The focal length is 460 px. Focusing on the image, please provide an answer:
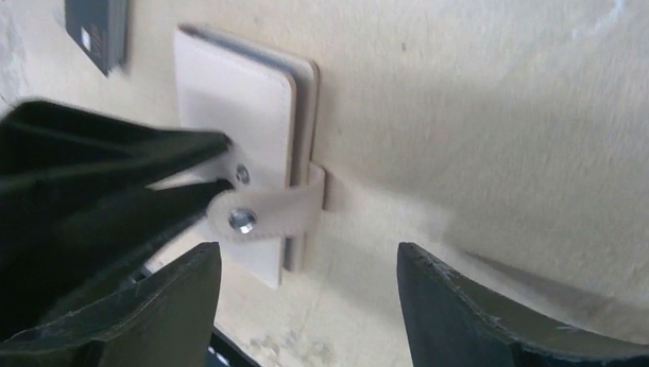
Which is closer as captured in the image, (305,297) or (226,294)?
(305,297)

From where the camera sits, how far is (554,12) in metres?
0.113

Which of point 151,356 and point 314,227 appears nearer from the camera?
point 151,356

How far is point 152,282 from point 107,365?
0.033 metres

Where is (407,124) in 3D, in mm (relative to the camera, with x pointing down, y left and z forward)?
(-19, -27, 152)

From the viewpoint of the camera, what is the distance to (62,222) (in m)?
0.142

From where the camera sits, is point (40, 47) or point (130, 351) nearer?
point (130, 351)

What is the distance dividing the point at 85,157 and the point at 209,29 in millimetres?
80

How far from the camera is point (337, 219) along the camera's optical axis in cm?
19.1

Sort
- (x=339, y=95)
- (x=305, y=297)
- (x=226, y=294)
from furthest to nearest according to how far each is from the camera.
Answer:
(x=226, y=294)
(x=305, y=297)
(x=339, y=95)

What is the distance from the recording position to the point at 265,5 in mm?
177

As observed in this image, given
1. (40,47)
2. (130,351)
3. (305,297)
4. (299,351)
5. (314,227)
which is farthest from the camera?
(40,47)

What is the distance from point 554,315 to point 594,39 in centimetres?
8.1

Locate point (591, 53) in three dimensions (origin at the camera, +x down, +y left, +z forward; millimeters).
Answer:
(-31, -64, 111)

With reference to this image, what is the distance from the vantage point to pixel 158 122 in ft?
0.868

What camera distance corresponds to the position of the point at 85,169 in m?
0.149

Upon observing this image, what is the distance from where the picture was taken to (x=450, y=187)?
0.150 metres

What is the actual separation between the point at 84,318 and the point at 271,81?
112 mm

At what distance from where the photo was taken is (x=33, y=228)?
13.3 centimetres

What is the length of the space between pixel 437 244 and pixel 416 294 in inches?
1.61

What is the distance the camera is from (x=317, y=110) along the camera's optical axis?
17.8 centimetres

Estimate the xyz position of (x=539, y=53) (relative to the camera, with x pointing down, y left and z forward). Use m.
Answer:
(-0.033, -0.055, 0.119)

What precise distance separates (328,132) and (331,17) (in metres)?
0.042
